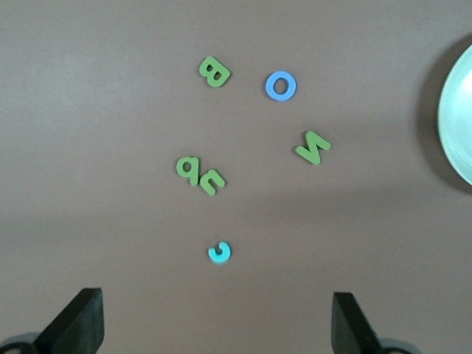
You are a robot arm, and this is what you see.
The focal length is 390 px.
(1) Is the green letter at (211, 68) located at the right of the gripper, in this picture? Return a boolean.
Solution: False
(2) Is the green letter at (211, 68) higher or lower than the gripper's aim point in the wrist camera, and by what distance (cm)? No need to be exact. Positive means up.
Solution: +14
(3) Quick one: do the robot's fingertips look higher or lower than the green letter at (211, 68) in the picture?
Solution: Lower
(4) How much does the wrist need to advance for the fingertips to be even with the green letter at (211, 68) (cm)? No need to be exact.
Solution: 29
